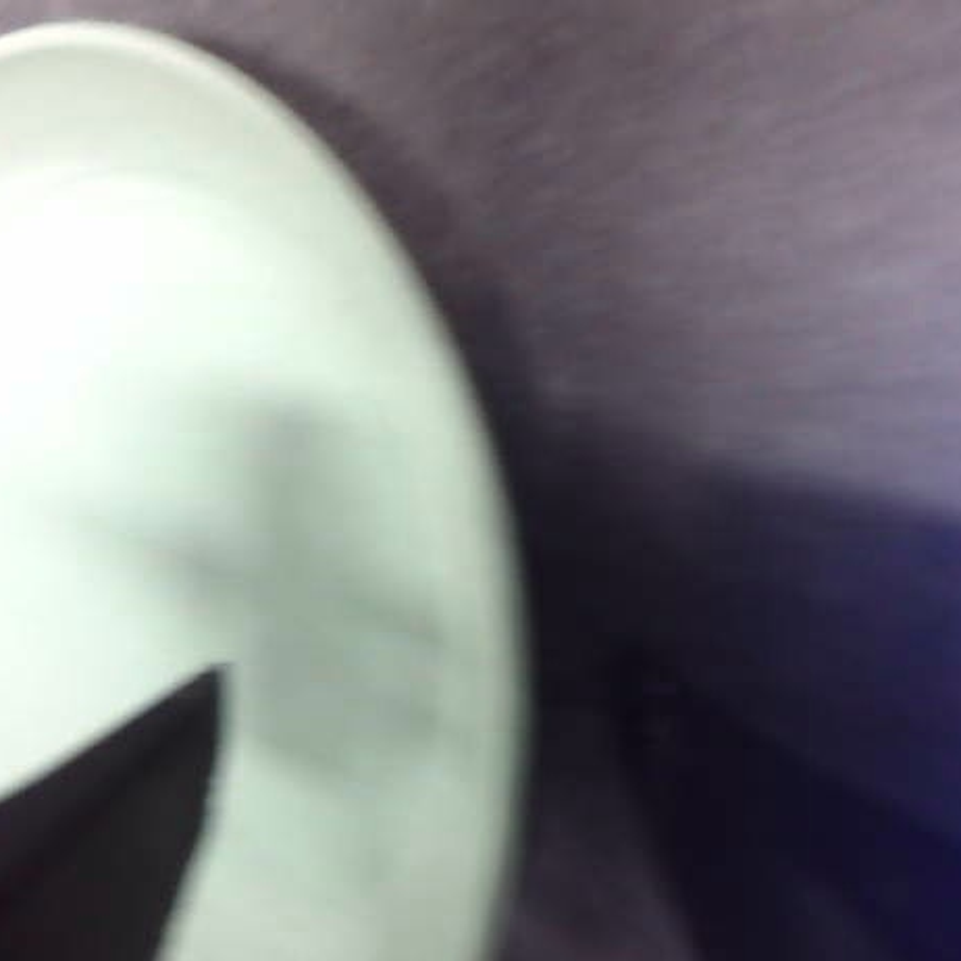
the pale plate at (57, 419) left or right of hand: left
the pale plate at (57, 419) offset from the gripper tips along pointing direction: 6.6 cm
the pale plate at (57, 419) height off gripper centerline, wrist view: 2.1 cm up
